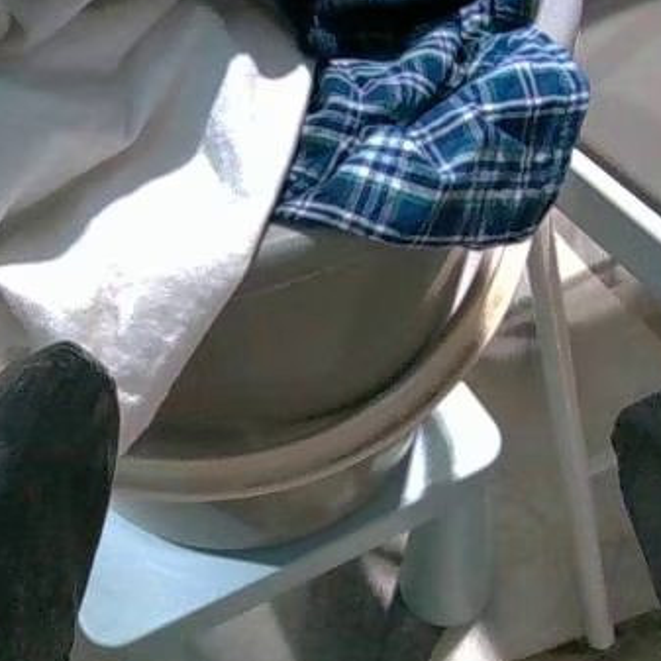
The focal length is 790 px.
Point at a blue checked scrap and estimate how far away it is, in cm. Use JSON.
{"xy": [438, 144], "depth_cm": 22.0}
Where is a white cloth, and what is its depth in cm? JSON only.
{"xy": [38, 167], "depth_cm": 19.2}
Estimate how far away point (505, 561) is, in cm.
79.1
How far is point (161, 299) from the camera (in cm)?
20.1
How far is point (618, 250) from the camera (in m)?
0.49
